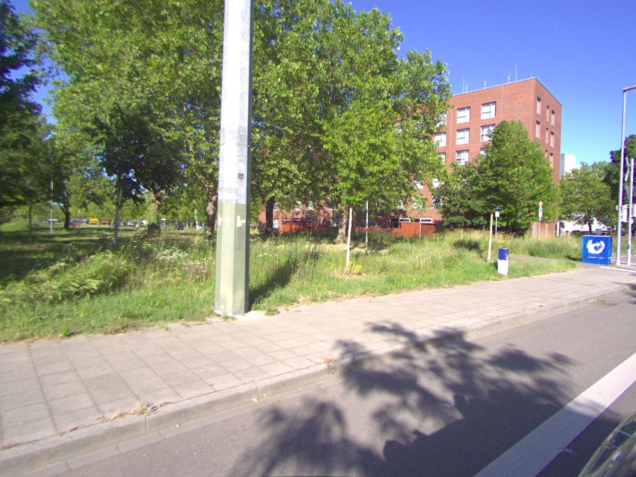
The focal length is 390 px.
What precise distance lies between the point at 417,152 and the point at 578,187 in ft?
210

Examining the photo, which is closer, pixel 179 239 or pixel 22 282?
pixel 22 282

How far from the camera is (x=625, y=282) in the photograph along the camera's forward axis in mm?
12504

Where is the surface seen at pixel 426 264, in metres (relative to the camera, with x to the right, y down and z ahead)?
(3.39, 0.78, 12.46)

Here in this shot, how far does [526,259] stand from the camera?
17.9m

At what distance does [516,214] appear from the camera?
45.0 metres

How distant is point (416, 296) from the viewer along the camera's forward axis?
8.42 meters

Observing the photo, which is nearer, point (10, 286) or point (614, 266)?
point (10, 286)

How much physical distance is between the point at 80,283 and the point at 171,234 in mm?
4431

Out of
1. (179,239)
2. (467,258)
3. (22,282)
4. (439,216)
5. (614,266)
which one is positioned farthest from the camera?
(439,216)

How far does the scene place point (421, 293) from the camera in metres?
8.83

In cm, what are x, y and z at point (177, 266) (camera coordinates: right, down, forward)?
(-289, 56, 804)

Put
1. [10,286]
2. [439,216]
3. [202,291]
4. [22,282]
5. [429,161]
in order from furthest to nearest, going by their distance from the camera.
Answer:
1. [439,216]
2. [429,161]
3. [202,291]
4. [22,282]
5. [10,286]

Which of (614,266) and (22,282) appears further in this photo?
(614,266)

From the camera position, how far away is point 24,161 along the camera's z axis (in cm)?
1841

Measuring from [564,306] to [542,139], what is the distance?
52.8 m

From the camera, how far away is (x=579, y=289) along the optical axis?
34.6ft

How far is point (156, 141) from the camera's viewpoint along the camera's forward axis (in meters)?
14.5

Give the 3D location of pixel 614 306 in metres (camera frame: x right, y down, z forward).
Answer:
(6.54, 1.45, 8.85)

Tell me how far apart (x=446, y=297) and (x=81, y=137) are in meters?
29.6

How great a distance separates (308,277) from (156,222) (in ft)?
73.1

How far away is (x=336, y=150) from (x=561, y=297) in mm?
6479

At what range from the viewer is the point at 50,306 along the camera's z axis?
570 centimetres
